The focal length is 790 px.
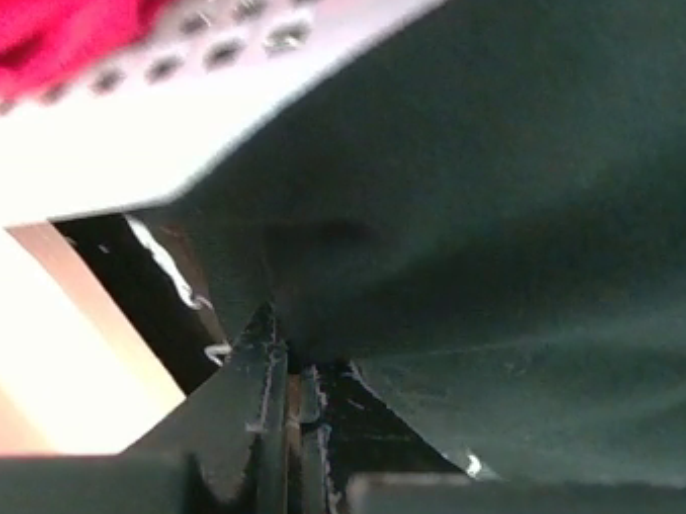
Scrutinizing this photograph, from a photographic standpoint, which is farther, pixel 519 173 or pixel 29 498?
pixel 519 173

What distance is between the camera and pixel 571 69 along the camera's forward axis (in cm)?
16.2

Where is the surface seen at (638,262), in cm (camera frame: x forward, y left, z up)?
(18.2, -6.7, -0.1)

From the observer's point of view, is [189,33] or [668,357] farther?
[668,357]

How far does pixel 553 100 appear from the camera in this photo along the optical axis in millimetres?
165

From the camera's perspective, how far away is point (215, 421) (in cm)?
9.0

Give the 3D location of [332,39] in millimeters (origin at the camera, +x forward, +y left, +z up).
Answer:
(104, 1, 29)

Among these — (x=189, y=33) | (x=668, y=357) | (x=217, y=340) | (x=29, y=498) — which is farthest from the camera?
(x=217, y=340)

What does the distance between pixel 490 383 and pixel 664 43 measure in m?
0.101

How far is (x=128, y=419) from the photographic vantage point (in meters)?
0.272

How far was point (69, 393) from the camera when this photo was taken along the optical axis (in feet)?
0.882

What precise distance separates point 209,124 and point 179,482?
0.072 meters

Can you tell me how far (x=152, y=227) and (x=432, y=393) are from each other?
0.102 m

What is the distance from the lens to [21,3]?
4.72 inches

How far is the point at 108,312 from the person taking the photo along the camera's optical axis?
0.254m

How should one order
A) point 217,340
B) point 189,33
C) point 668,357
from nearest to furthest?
point 189,33 < point 668,357 < point 217,340

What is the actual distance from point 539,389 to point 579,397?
0.45 inches

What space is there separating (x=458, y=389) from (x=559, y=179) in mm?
73

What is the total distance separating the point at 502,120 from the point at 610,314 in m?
0.057

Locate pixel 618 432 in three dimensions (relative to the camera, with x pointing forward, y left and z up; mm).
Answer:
(227, -77, -49)

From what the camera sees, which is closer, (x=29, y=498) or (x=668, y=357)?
(x=29, y=498)

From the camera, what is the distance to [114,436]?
27.9cm

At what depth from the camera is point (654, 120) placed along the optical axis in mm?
163
